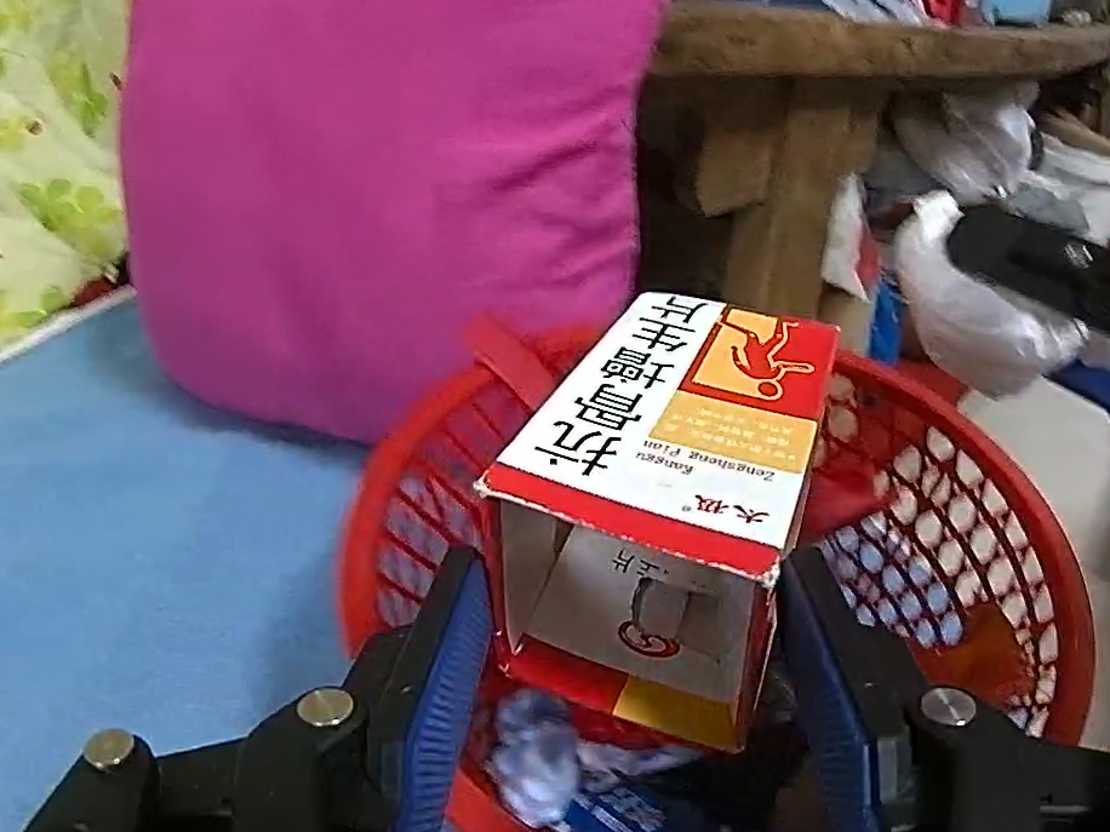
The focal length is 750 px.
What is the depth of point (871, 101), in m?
0.625
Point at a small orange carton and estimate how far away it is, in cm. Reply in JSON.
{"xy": [651, 493], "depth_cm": 11.1}
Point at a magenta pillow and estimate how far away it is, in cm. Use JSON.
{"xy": [395, 39], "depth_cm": 29.8}
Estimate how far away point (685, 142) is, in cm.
49.5
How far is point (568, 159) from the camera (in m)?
0.319
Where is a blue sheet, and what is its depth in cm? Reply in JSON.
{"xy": [132, 558], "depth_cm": 34.8}
